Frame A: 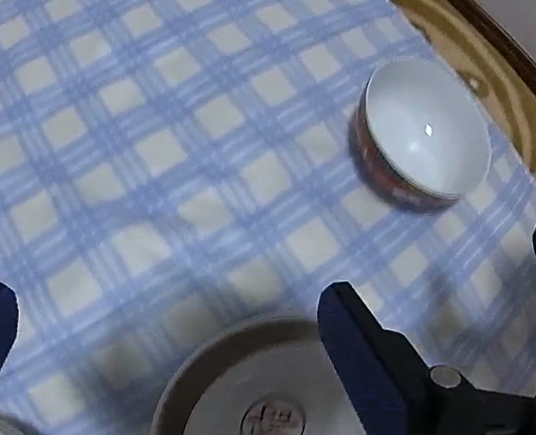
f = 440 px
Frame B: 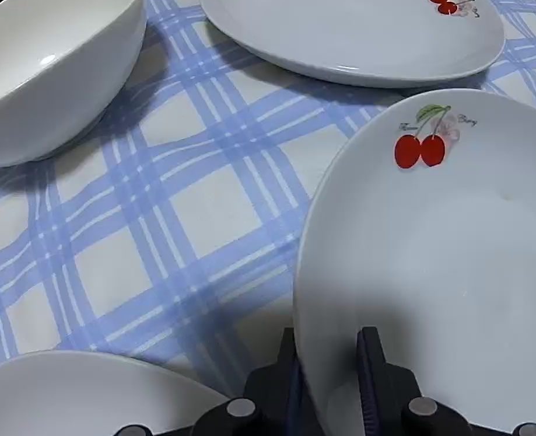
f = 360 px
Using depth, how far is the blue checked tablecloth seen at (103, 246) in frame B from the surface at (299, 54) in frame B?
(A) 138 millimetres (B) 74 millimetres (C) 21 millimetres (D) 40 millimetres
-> (A)
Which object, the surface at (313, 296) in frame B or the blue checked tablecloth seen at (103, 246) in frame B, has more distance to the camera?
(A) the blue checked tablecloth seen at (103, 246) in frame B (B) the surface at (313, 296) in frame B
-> (A)
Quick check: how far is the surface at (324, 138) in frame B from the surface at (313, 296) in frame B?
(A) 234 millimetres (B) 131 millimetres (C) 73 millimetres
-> (C)
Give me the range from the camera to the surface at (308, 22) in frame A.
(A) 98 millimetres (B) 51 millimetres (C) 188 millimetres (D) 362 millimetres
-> (D)
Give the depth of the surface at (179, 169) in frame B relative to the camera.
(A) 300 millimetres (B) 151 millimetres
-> (B)
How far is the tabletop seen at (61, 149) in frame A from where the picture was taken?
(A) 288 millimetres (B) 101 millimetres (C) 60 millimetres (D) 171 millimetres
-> (A)
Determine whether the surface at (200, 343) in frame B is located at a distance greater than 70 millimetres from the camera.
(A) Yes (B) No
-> (A)
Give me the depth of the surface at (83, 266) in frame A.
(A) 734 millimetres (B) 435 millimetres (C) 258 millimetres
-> (C)
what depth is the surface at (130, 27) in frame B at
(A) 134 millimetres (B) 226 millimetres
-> (A)
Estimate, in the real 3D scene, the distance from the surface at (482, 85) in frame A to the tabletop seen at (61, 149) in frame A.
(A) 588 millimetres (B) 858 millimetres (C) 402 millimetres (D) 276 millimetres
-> (C)
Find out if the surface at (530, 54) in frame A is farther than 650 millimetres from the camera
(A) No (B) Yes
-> (B)
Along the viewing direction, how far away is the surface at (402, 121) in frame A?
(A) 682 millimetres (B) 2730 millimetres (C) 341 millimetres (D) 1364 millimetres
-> (C)
